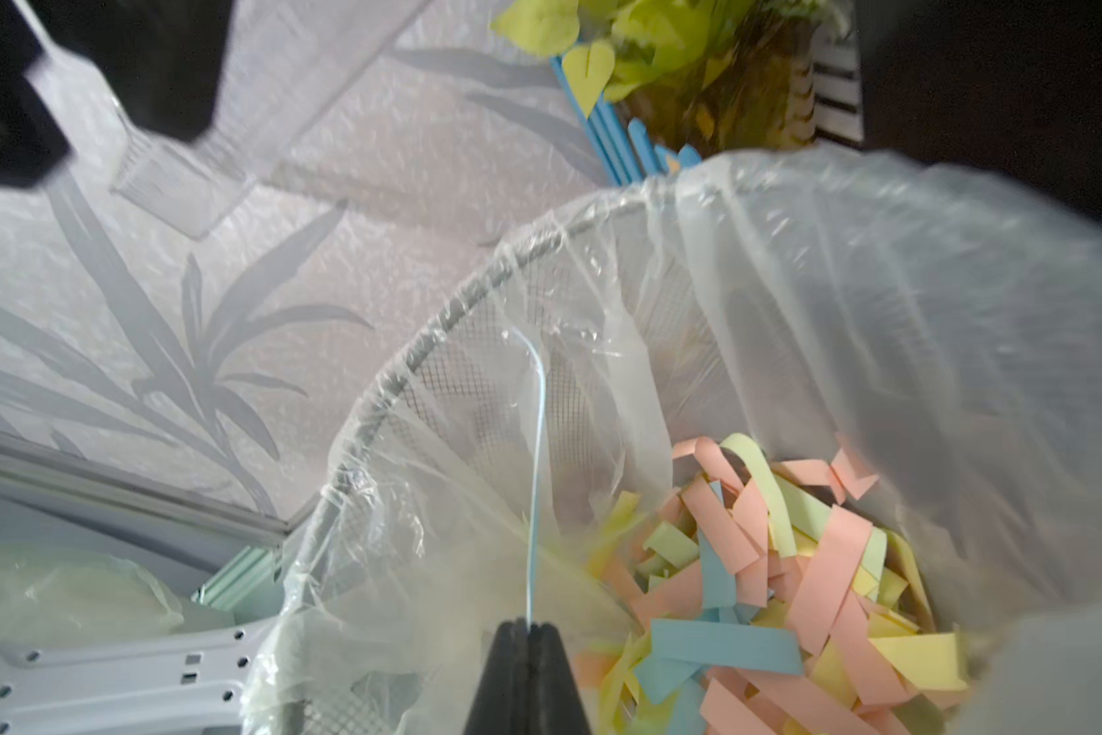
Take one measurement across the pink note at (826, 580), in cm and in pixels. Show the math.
Real size ~ 7.1 cm
Edges: (800, 644), (855, 514)
Size in pixels = sqrt((855 - 800)**2 + (644 - 514)**2) = 141 px
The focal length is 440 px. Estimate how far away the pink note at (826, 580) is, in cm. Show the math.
Depth = focal length * real size / size in pixels = 440 * 7.1 / 141 = 22.2 cm
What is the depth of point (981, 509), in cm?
14.1
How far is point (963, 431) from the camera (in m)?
0.13
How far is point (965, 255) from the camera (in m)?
0.10
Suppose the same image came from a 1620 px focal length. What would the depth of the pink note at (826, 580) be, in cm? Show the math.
Depth = focal length * real size / size in pixels = 1620 * 7.1 / 141 = 81.6 cm
